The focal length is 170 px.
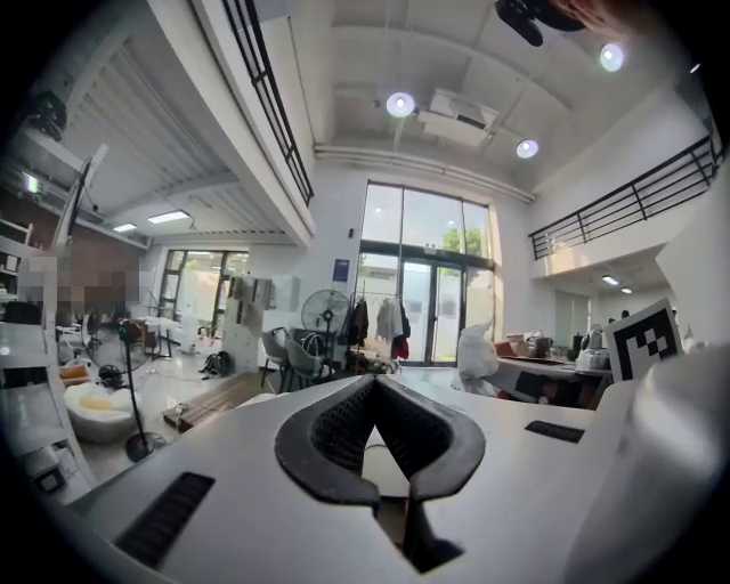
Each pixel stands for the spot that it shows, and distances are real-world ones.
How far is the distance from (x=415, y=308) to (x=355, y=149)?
3.910 meters

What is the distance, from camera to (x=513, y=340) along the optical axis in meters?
2.584

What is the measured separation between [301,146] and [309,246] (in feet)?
6.872

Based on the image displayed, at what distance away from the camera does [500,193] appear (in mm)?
3859

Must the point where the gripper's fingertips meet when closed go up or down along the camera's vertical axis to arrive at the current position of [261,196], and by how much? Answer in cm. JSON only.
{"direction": "up", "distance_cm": 119.8}

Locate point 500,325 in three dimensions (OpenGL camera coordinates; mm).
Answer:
(3217, -848, -3647)

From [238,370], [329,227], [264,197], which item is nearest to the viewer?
[264,197]

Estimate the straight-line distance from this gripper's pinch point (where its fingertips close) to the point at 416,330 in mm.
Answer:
3828

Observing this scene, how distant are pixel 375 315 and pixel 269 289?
7.063ft

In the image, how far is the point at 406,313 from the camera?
372.9cm

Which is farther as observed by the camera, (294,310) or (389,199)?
(389,199)

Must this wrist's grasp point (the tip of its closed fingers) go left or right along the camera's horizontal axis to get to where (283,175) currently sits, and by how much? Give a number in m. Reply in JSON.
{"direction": "left", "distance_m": 1.076}

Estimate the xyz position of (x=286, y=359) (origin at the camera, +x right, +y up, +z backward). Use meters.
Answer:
(-0.953, -0.785, -1.788)

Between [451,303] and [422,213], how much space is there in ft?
7.676

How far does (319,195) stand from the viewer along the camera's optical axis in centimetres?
360.0

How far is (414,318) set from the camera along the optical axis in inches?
146.92

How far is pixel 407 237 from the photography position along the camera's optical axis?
154.02 inches

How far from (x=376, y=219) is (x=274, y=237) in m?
2.352

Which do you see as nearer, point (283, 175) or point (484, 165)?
point (283, 175)

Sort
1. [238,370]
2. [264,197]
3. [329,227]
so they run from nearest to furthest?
[264,197] < [238,370] < [329,227]

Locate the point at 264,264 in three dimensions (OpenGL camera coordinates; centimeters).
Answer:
(-226.0, 58.7, -331.6)

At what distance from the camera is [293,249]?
3.405m

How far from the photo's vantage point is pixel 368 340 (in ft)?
11.424

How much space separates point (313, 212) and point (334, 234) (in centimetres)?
74.4

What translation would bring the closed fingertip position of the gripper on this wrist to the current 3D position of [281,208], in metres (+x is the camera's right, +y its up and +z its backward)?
(-1.216, 1.188, -1.948)

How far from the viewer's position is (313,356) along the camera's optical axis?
1.625 meters
